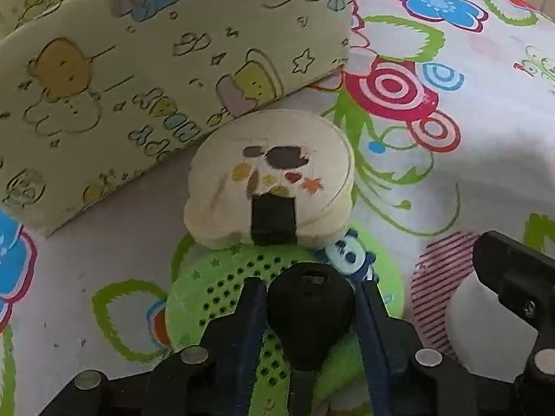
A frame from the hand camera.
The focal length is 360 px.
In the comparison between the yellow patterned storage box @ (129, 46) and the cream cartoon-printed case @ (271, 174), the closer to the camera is the yellow patterned storage box.
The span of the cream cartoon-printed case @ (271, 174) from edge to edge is 7 centimeters.
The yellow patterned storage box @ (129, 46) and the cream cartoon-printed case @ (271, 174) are 8 centimeters apart.
